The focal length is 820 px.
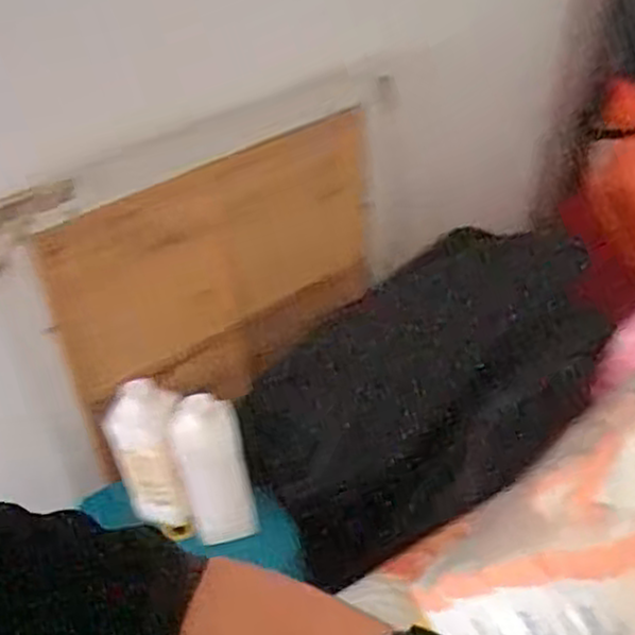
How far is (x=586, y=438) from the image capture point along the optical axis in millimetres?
896

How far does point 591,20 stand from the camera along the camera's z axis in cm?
153.7

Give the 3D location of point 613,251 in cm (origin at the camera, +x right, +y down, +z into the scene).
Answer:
(55.1, -11.8, 161.1)

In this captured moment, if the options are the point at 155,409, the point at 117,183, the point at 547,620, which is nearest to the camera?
the point at 547,620

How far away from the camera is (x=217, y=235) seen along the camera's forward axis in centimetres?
133.6

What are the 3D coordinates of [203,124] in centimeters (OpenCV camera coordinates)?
(-17.6, -28.8, 127.4)

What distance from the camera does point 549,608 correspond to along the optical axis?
73.5 cm

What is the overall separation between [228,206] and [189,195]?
7.5 centimetres

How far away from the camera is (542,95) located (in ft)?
5.02

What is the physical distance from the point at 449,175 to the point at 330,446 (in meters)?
0.58

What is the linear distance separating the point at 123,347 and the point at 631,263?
0.95 meters

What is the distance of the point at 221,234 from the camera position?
4.390ft

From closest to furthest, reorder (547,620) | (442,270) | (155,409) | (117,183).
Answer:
(547,620) → (155,409) → (117,183) → (442,270)

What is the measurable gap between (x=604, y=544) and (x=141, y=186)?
801 millimetres

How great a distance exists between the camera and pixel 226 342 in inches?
54.03

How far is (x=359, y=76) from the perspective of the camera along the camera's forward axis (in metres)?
1.33

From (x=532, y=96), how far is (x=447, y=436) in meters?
0.64

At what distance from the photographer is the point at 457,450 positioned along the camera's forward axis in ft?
4.16

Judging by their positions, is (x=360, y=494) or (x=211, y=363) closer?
(x=360, y=494)

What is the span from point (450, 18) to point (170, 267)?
1.890 ft

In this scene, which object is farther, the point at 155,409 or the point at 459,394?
the point at 459,394

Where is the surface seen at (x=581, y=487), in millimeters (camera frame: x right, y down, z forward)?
(257, 168, 807)

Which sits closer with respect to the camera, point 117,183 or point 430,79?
point 117,183
